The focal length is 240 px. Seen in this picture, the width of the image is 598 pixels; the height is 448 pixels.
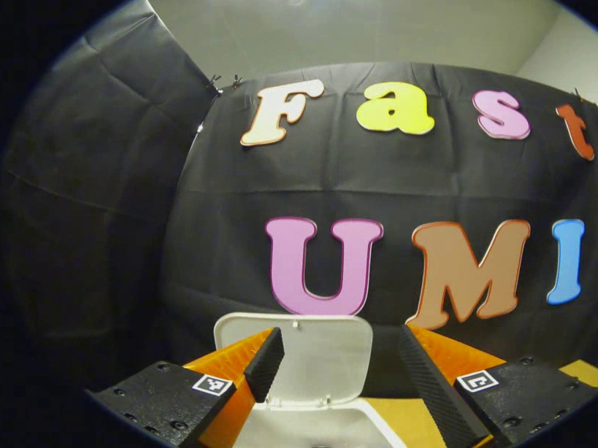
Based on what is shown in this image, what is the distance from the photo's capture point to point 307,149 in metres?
0.614

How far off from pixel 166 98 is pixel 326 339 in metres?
0.888

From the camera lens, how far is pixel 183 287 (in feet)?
2.228

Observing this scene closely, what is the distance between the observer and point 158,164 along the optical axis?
2.130ft

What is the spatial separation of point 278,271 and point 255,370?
49.1 cm

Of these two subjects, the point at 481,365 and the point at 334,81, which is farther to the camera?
the point at 334,81

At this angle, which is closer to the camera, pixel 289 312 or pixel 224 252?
pixel 289 312

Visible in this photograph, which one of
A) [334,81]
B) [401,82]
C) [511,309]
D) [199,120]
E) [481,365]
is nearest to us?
[481,365]

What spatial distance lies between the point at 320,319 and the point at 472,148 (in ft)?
1.901

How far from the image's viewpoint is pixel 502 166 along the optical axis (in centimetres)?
39.4

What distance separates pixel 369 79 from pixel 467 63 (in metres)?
1.356

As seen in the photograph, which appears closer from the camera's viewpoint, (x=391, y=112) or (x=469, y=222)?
(x=469, y=222)

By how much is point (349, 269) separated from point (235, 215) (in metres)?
0.370

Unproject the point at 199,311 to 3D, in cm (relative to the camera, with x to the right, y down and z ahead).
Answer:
(-33.4, 31.9, 65.4)

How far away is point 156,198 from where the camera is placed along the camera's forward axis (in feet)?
2.199

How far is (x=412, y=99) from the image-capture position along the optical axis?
528 mm

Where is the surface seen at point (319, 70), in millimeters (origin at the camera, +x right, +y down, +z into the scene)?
(45, -663, 696)

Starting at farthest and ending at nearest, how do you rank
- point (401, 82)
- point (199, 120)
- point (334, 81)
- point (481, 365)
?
point (199, 120)
point (334, 81)
point (401, 82)
point (481, 365)

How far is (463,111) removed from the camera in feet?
1.509

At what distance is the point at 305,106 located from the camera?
65.8cm

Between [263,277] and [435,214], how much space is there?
46.9 centimetres

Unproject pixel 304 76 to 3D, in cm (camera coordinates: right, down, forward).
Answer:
(-1.1, -63.5, 71.3)

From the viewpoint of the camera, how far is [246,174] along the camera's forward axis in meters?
0.673
